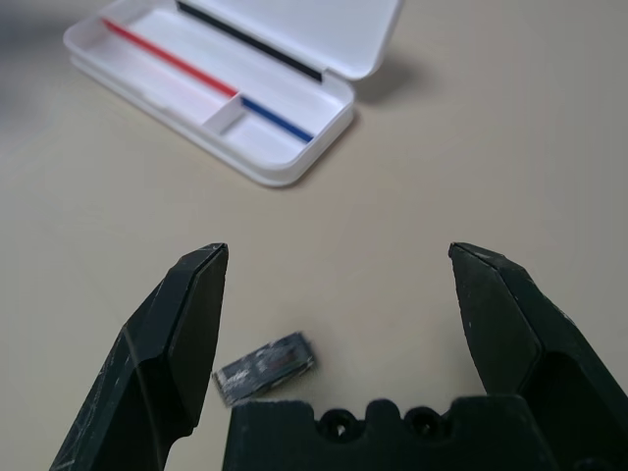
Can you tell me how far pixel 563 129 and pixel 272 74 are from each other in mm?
200

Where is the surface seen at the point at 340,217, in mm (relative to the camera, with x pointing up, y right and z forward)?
(10, 19, 217)

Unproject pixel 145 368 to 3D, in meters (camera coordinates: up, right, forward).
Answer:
(-0.026, -0.031, 0.074)

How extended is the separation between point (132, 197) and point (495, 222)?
204 millimetres

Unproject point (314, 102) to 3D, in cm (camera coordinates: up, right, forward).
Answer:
(8.8, 0.5, 25.8)

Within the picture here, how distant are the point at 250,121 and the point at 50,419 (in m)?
0.188

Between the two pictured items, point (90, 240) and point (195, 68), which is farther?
point (195, 68)

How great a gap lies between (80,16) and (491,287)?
13.60 inches

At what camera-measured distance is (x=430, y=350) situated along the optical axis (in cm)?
18.3

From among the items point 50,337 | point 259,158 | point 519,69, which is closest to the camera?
point 50,337

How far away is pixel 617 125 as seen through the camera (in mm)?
257

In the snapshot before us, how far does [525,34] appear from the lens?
30.1 centimetres

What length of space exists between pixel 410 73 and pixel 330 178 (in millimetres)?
111

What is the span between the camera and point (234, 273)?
0.654ft

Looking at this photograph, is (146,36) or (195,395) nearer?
(195,395)

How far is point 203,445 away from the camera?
6.38 inches

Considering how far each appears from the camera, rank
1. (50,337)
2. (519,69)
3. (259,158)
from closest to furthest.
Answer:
(50,337), (259,158), (519,69)

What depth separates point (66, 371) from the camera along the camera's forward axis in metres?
0.173

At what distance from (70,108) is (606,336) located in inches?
13.07

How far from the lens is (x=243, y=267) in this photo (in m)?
0.201

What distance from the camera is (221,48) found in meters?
0.280

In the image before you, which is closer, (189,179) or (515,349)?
(515,349)

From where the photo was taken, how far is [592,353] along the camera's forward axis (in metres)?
0.073
